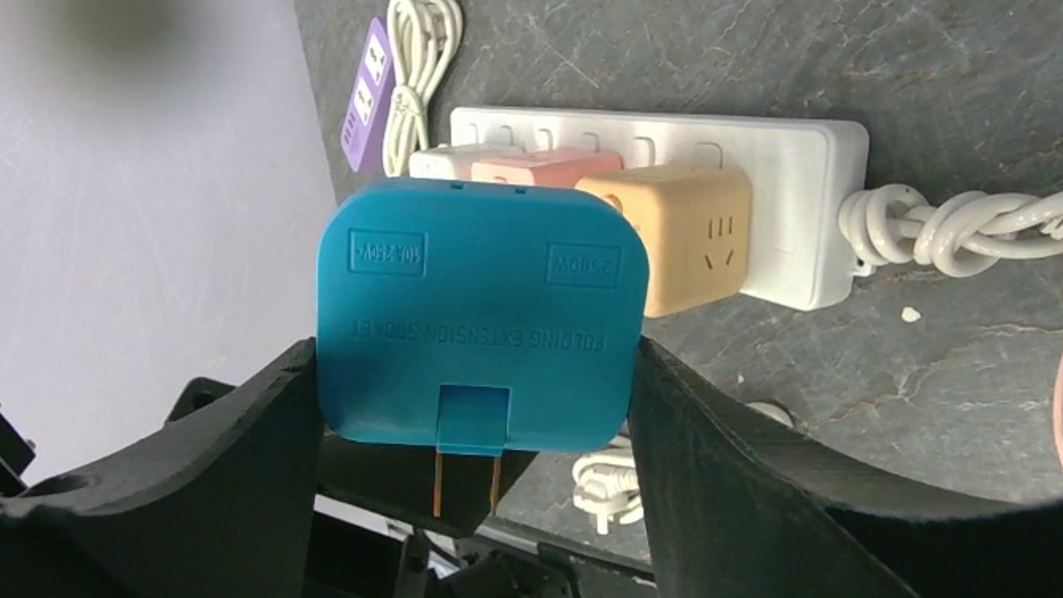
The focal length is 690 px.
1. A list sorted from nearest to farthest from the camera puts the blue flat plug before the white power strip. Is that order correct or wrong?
Correct
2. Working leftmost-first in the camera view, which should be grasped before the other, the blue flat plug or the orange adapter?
The blue flat plug
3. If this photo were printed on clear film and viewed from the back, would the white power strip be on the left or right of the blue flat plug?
Left
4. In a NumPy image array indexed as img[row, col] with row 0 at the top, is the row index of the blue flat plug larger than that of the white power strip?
Yes
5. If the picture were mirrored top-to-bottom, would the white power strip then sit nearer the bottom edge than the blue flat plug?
Yes
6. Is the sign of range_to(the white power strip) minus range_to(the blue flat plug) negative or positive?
Positive
